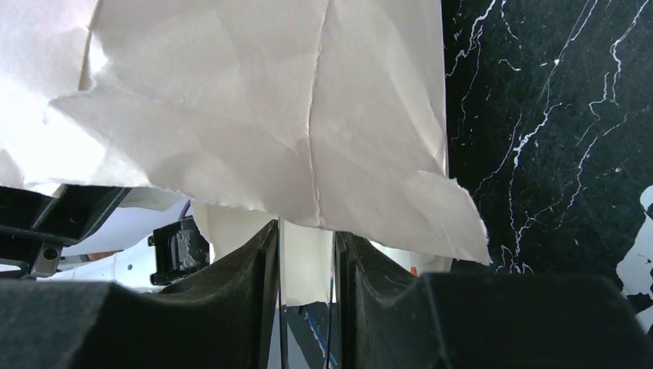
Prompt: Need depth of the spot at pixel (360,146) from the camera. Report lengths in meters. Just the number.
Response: 0.096

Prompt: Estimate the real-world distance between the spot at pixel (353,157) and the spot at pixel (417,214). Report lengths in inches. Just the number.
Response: 0.9

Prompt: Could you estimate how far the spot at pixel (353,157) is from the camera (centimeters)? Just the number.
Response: 9.2

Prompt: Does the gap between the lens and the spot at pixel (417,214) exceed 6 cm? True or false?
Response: True.

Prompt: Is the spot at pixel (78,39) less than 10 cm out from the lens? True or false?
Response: True.

